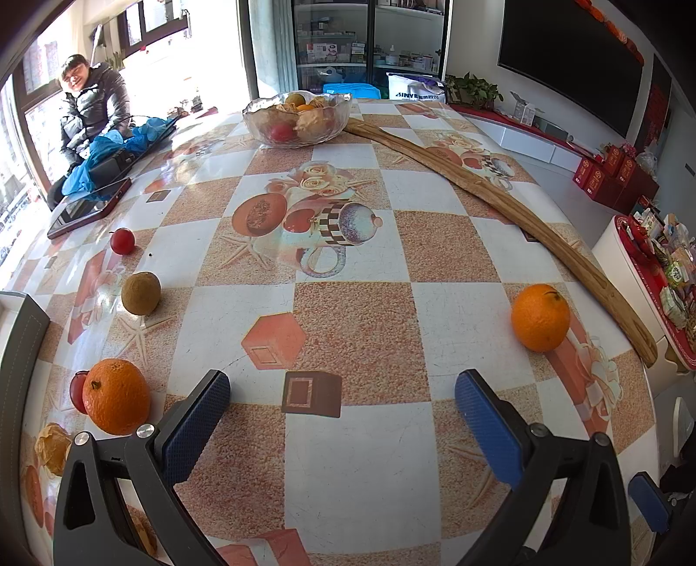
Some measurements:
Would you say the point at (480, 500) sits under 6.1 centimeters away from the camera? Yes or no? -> no
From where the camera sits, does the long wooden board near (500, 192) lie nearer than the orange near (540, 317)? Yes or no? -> no
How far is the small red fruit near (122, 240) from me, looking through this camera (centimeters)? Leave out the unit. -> 15.2
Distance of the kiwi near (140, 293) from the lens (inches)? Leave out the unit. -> 4.6
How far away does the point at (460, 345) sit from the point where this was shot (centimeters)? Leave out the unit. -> 12.3
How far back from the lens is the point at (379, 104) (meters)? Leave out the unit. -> 0.368
